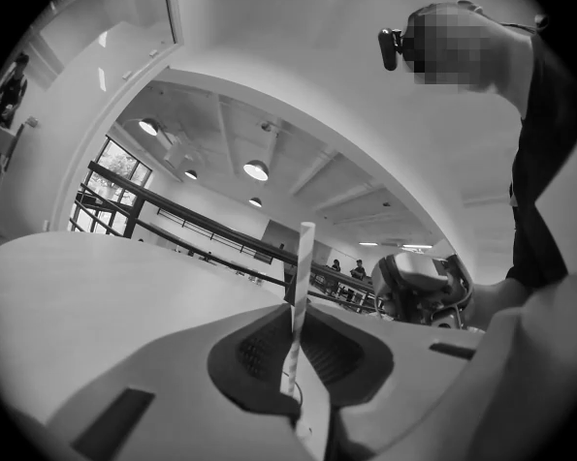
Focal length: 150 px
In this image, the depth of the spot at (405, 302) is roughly 11 centimetres.
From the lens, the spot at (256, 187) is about 636 centimetres away.
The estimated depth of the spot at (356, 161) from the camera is 135 centimetres.
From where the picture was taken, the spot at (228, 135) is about 365 centimetres away.
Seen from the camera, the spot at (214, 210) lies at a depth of 594 centimetres.
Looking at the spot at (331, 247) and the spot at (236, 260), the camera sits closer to the spot at (236, 260).
